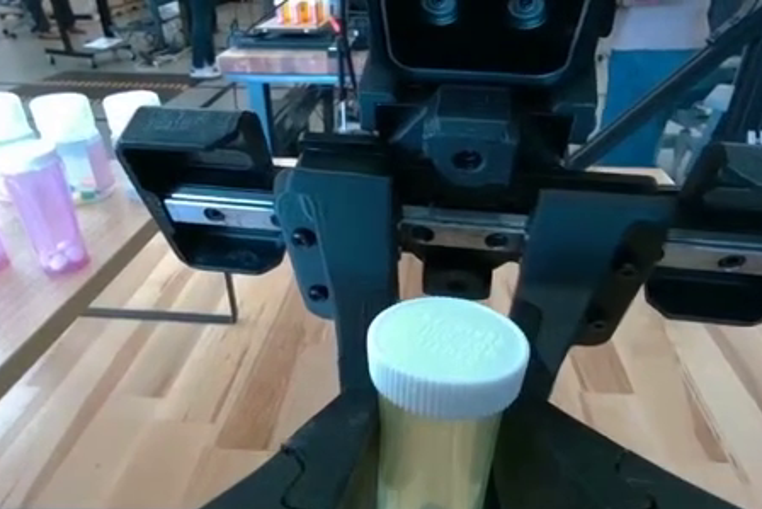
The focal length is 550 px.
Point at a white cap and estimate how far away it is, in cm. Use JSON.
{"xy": [448, 349], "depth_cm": 9.4}
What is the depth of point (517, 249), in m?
0.14
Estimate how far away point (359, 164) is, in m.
0.13
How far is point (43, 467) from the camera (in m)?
0.36
